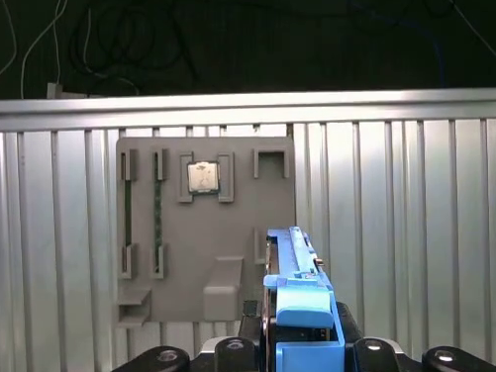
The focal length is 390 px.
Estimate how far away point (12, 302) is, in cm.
46.1
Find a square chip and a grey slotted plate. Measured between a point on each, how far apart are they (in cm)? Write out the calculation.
Square chip: at (202, 176), depth ≈ 44.8 cm
Grey slotted plate: at (204, 232), depth ≈ 45.9 cm
Gap across the image ≈ 6.5 cm
Depth gap = 45.9 - 44.8 = 1.1 cm
Total distance = sqrt(gap across the image^2 + depth gap^2) = sqrt(6.5^2 + 1.1^2) = 6.6 cm
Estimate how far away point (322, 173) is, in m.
0.475
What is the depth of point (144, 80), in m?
1.294
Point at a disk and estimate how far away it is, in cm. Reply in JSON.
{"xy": [300, 271], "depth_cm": 15.8}
